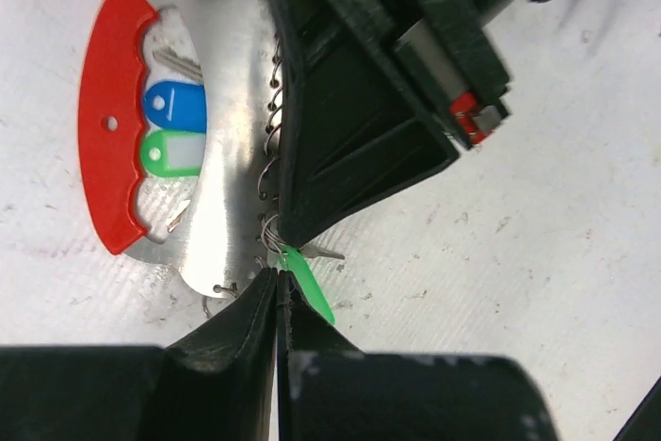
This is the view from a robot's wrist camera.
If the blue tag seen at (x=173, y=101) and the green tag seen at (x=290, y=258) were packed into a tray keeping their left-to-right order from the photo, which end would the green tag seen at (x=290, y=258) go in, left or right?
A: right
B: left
A
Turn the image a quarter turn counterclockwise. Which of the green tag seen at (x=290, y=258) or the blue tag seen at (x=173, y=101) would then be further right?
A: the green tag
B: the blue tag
A
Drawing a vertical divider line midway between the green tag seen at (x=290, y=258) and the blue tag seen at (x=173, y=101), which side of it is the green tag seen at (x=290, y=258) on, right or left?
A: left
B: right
B
